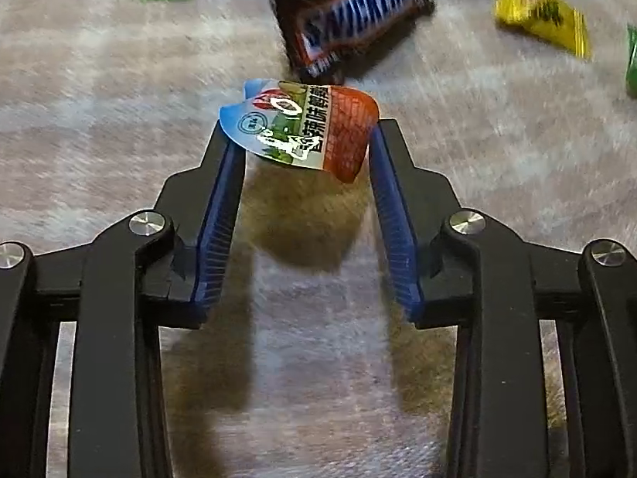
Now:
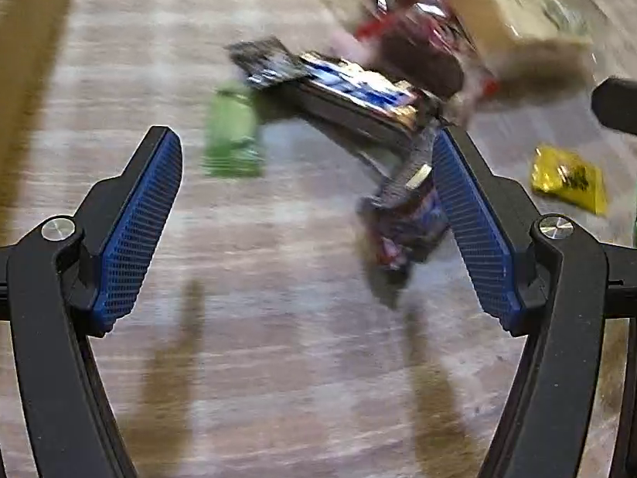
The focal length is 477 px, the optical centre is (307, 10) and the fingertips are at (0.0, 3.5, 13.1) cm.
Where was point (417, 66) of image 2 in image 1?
out of view
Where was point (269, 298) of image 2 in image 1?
[175, 103]
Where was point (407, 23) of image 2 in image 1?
out of view
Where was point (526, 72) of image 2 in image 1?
out of view
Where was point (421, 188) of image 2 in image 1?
out of view
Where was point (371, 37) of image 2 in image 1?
out of view
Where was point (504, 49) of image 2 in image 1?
out of view
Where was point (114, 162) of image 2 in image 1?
out of view
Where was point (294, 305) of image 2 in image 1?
[200, 110]
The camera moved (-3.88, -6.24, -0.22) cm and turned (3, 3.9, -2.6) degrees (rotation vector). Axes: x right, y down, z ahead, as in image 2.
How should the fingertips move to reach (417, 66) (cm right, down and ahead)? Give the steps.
Match in image 1: out of view, so can't triangulate
Depth by eye ≈ 21.1 cm
Right of the camera = (x - centre x) × depth / focal length = (417 - 307) × 21.1 / 477 = 4.9 cm
Down from the camera = (y - centre y) × depth / focal length = (66 - 10) × 21.1 / 477 = 2.5 cm
Offset = (right, down, depth) - fingertips = (4.9, 2.5, 21.1) - (0.0, 3.5, 13.1) = (4.9, -1.0, 8.0) cm
Between the fingers? no
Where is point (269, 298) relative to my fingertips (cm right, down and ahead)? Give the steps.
Match in image 1: (175, 103)
Lens distortion: too large to triangulate
Depth by eye ≈ 13.9 cm
Right of the camera ≈ -1.3 cm
Down from the camera ≈ 9.7 cm
Offset = (right, down, depth) - fingertips = (-1.3, 9.7, 13.9) - (0.0, 3.5, 13.1) = (-1.3, 6.2, 0.8) cm
Between the fingers? no
